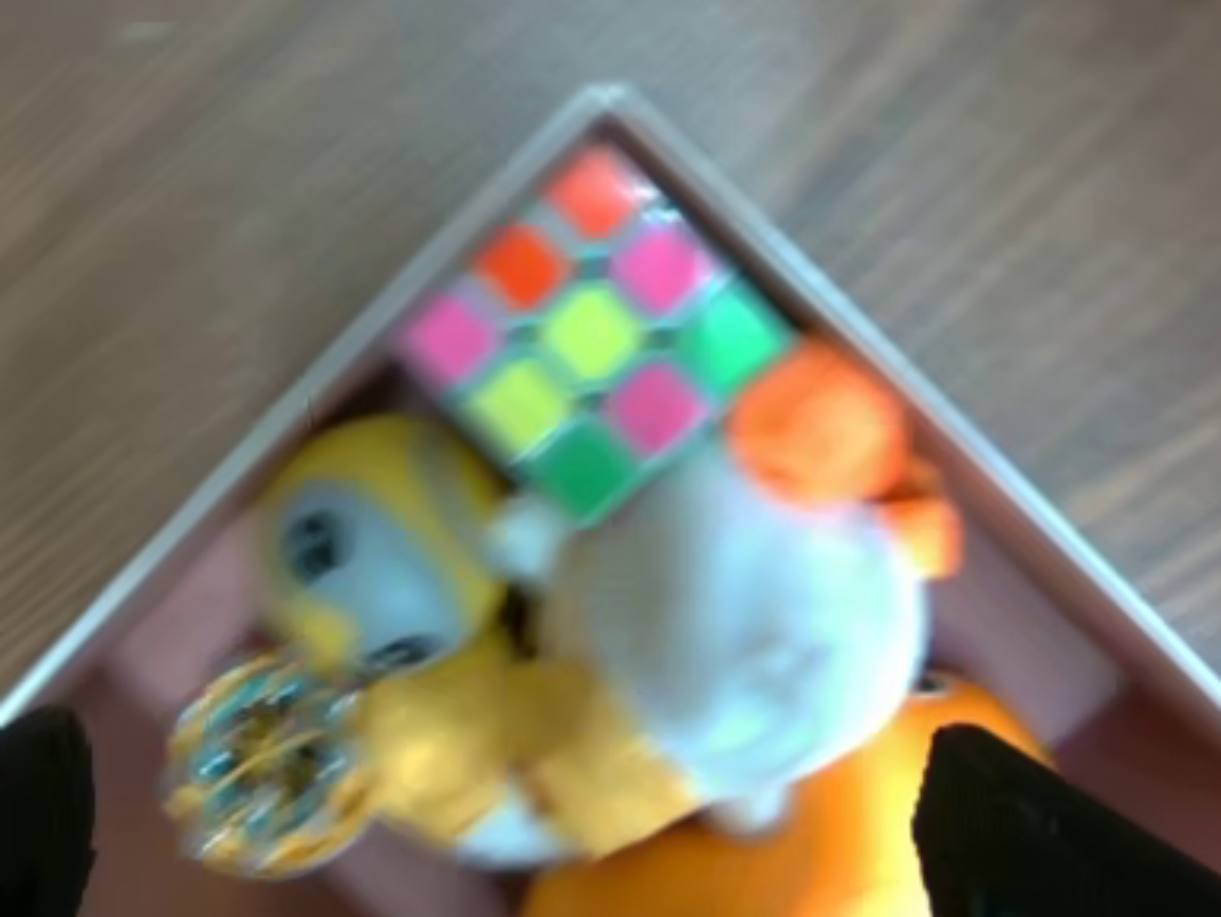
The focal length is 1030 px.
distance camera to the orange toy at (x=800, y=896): 20.4 centimetres.
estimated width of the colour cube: 5.9 centimetres.
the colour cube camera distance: 20.2 centimetres.
